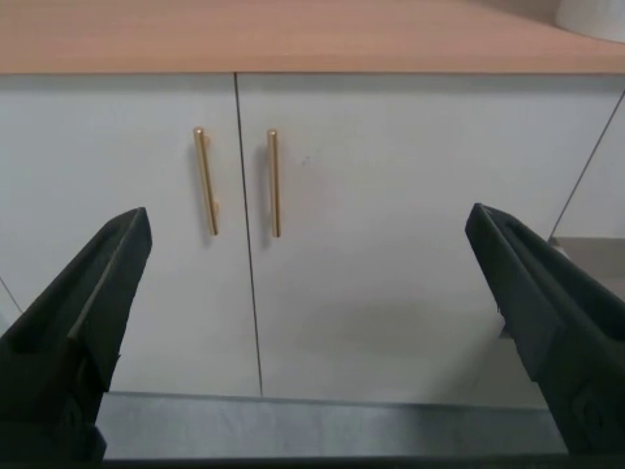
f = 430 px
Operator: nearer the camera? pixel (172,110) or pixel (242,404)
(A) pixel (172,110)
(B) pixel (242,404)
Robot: (A)
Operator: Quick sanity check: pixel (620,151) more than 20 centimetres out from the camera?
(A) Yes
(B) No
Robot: (A)
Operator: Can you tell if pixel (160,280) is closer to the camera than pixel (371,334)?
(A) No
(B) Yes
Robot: (B)
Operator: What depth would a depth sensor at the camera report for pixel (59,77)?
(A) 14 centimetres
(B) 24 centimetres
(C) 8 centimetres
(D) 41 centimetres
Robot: (D)
